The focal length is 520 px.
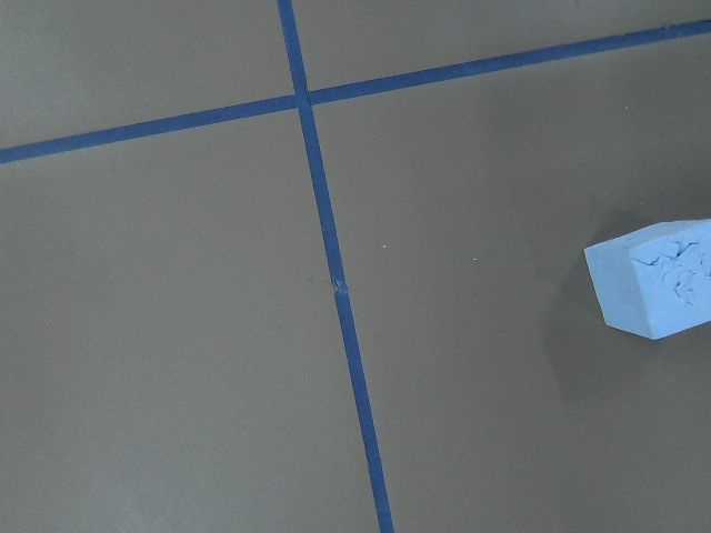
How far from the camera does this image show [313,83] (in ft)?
1.21

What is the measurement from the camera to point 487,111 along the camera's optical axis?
0.37 meters

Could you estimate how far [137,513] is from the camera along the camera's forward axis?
0.37 meters

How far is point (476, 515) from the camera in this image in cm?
38.2

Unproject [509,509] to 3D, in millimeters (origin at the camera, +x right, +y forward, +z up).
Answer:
(114, 383, -178)

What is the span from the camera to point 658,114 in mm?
378

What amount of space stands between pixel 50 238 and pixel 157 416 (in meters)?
0.15

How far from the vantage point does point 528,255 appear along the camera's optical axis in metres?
0.38

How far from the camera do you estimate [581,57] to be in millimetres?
374

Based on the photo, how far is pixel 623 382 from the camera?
384 millimetres

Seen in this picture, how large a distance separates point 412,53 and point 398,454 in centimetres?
29.1

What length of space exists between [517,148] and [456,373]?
0.559 ft

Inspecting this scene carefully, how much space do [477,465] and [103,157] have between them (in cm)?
35.0

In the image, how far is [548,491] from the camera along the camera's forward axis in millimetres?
384

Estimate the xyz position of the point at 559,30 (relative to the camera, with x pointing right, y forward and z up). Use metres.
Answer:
(0.147, 0.373, 0.173)

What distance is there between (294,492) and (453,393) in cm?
13.7

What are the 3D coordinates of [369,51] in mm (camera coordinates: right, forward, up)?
(10, 369, 156)

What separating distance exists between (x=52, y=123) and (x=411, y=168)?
0.840 ft
